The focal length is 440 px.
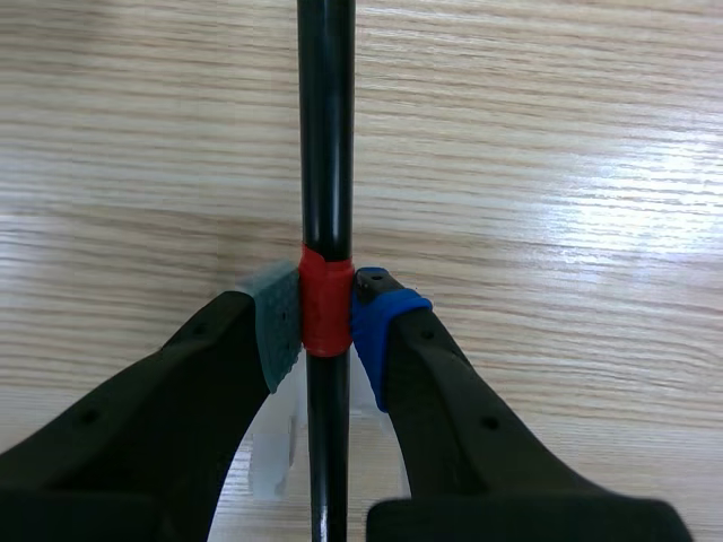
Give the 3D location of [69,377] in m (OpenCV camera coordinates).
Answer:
(-0.128, 0.047, 0.187)

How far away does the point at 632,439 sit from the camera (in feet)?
0.694

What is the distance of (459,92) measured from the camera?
14.5cm

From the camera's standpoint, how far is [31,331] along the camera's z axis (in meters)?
0.177

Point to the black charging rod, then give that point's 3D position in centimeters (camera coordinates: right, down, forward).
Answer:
(328, 137), at (-0.9, -2.8, 9.5)

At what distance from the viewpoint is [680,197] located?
16.2 cm

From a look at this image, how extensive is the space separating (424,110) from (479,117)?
0.062 ft

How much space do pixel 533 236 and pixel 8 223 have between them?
19.3 cm

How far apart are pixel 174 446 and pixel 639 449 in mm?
228

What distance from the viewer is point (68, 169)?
0.151m

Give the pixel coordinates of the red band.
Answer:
(324, 305)

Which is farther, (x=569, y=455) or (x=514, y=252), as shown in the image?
(x=569, y=455)

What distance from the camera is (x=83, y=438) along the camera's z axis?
55mm

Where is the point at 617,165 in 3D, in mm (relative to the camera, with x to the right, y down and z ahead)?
(89, -37, 156)

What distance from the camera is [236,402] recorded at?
8.9 centimetres

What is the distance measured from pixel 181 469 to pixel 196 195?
108 mm

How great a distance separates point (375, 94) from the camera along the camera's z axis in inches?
5.68

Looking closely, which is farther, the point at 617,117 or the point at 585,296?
the point at 585,296

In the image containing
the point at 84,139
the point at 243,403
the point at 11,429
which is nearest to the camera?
the point at 243,403
